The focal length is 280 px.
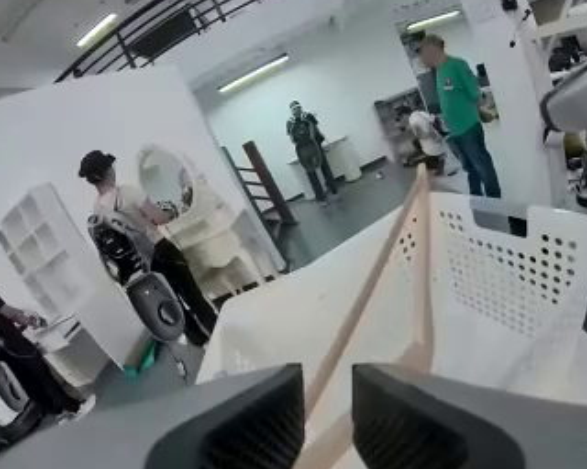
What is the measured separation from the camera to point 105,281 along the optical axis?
2.441 metres

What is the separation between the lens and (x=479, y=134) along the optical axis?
6.111 feet

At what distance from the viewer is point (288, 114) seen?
14.332 ft

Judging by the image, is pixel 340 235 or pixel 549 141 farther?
pixel 340 235

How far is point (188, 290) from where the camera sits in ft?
6.210

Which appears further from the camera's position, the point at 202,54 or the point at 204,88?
the point at 204,88

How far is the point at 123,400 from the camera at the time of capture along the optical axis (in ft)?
6.235

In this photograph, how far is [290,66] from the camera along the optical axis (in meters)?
4.118

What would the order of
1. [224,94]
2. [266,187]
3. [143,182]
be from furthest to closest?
[224,94], [266,187], [143,182]

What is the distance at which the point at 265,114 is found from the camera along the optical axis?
4.365 metres

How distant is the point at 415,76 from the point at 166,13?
410.2cm

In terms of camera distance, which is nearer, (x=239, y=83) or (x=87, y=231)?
(x=87, y=231)

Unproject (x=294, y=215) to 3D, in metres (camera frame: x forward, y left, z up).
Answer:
(4.132, -0.010, 0.290)

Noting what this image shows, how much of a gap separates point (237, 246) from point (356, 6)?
355.4 cm

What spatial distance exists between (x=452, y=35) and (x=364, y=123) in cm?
233.6

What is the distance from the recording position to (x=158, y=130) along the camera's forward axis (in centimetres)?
206.2

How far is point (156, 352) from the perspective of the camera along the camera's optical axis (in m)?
2.366

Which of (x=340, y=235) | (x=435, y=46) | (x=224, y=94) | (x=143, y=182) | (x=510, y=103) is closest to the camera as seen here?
(x=510, y=103)

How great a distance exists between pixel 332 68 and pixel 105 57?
357.4cm

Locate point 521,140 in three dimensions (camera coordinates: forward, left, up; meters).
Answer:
(1.129, -1.194, 0.510)

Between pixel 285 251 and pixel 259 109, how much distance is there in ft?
8.644

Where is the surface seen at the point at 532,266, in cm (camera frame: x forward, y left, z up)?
(22.8, -25.1, -3.5)

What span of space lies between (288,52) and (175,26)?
5.892 ft
